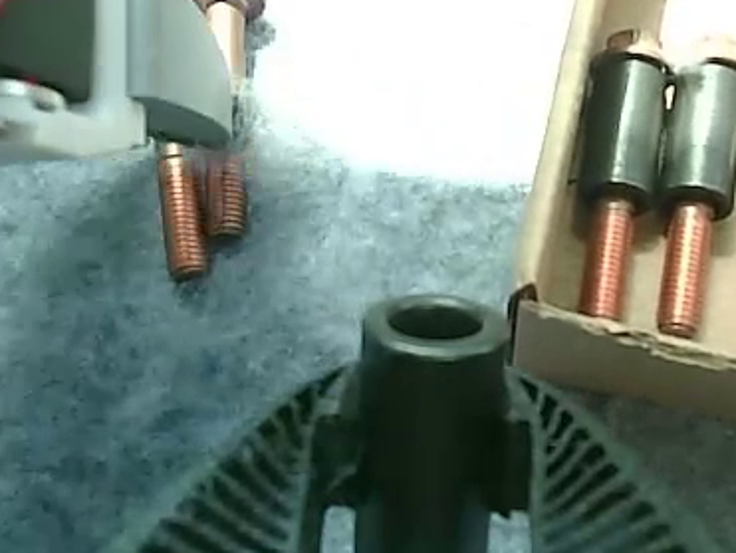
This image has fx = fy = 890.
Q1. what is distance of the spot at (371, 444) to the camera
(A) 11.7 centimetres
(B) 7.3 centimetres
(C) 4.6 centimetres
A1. (A)

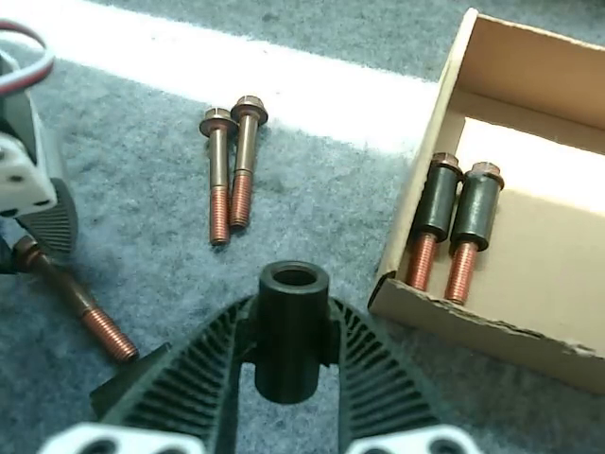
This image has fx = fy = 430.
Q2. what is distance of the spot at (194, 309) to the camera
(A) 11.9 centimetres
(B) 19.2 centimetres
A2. (B)

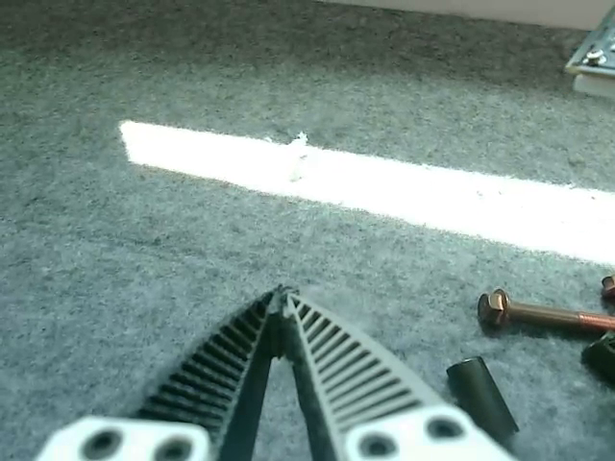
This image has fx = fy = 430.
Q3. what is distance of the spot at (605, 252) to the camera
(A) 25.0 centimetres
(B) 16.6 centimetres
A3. (A)

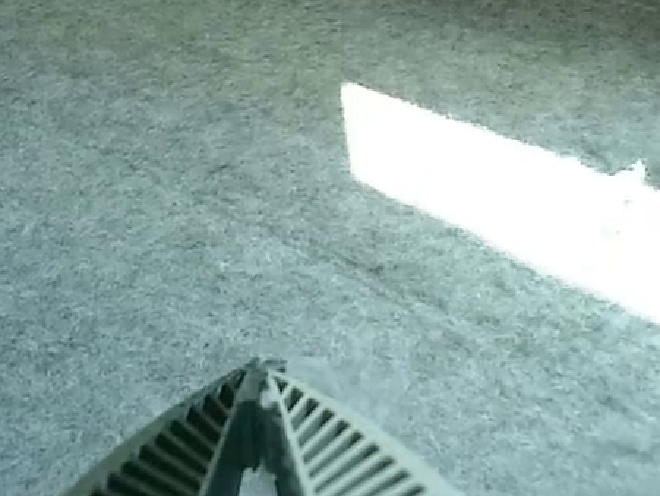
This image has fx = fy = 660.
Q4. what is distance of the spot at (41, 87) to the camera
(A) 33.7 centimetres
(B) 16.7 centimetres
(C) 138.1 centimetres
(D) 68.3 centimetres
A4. (A)

